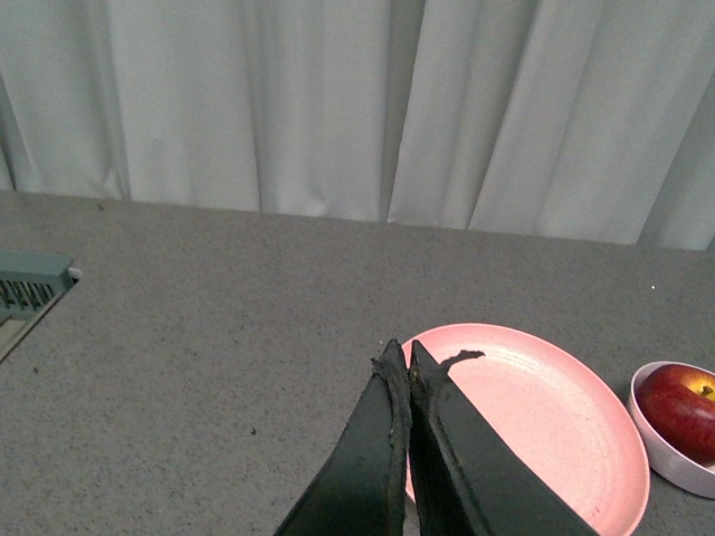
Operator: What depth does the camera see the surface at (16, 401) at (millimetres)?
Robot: 401
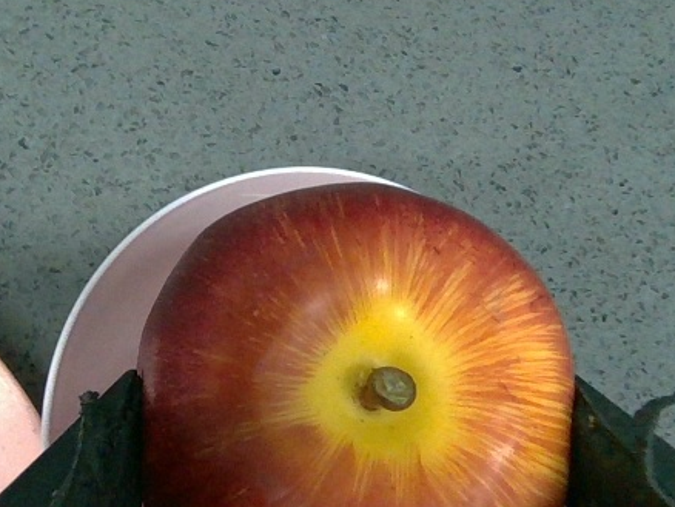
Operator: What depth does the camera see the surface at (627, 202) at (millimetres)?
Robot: 237
